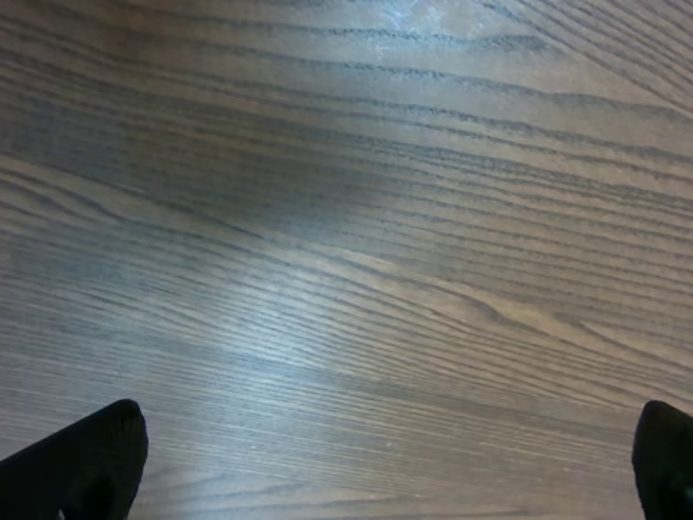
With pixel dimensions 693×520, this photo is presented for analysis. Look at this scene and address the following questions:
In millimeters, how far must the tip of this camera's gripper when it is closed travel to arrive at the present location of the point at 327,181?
137

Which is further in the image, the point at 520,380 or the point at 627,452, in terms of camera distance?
the point at 520,380

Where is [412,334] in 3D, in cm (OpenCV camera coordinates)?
(3.7, 4.1, 25.7)

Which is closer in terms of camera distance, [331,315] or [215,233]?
[215,233]

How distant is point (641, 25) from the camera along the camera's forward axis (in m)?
0.20

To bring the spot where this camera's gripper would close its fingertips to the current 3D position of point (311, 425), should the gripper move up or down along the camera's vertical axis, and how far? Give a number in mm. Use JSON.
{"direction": "down", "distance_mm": 64}

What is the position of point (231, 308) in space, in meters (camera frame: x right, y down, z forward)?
(-0.056, 0.024, 0.237)

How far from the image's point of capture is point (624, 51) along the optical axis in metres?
0.20

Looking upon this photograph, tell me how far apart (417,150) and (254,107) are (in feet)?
0.24

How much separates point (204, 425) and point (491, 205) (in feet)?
0.65

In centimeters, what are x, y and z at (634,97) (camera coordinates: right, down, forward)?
(13.5, -7.6, 20.9)

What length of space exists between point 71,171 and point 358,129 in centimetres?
11.9

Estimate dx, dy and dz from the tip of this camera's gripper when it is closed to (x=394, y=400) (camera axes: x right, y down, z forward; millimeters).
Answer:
(23, 50, 184)

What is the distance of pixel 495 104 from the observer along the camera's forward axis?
204mm

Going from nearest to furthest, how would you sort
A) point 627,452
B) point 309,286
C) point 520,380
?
1. point 627,452
2. point 309,286
3. point 520,380

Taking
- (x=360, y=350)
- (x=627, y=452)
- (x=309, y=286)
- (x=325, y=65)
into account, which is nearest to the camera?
(x=627, y=452)

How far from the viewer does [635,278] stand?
25.7cm

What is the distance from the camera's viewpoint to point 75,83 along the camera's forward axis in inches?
7.27

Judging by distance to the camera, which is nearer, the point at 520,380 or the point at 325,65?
the point at 325,65

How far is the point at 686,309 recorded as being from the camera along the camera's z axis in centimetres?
27.3

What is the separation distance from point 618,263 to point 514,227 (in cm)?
7.2

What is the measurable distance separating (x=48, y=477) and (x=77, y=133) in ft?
0.52

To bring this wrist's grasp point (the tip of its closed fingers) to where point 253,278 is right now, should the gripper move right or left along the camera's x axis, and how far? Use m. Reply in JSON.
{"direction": "left", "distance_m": 0.051}

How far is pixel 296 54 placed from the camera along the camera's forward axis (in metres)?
0.19

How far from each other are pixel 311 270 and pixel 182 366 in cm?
8.6

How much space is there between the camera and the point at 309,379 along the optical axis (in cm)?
26.3

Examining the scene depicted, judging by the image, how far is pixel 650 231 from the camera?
244 mm
